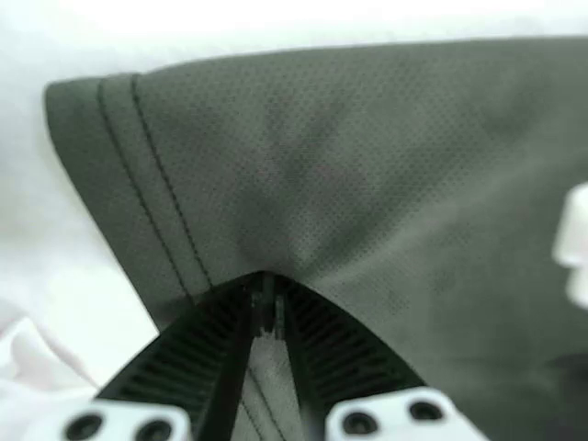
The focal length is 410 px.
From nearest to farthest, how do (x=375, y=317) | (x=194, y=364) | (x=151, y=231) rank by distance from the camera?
(x=194, y=364) < (x=151, y=231) < (x=375, y=317)

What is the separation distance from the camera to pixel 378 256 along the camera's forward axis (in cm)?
12.5

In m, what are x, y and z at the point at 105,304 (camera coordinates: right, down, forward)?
(-0.057, 0.025, 0.127)

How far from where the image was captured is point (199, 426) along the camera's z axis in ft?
0.241

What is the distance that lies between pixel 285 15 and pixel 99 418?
90mm

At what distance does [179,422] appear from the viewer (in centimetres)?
7.1

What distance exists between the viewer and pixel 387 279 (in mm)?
132

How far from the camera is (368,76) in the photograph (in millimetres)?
95

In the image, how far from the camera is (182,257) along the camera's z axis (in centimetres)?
11.7

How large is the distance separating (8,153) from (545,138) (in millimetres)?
136

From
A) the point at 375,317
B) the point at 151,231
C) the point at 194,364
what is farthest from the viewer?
the point at 375,317

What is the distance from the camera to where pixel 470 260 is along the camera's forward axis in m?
0.132

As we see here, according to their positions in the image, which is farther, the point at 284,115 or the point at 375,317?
the point at 375,317

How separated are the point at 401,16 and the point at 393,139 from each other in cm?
2.8

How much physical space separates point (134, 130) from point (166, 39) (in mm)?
22

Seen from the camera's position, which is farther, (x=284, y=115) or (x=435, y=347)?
(x=435, y=347)

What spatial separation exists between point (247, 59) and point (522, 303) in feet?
0.406

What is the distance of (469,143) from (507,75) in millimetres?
18

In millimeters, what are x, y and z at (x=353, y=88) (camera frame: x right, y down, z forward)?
(14, -30, 96)

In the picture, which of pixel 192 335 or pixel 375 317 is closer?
pixel 192 335

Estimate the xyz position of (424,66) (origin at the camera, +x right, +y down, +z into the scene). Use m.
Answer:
(0.030, -0.036, 0.096)

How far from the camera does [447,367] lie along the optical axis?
0.531 feet

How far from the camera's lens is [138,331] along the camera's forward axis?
0.133 m
